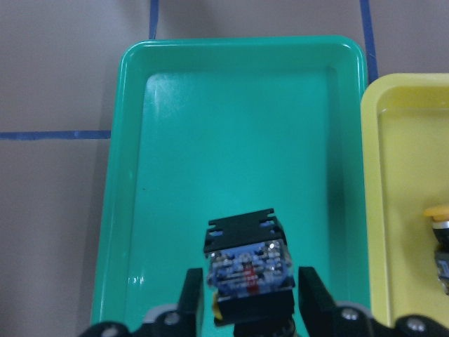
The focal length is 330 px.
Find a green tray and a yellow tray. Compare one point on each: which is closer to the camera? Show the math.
Green tray: at (210, 140), depth ~ 34.3 cm
Yellow tray: at (393, 211), depth ~ 31.0 cm
Compare the depths: 31.0 < 34.3
Answer: yellow tray
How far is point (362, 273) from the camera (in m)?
0.285
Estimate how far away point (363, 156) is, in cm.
29.5
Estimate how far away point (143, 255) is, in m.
0.323
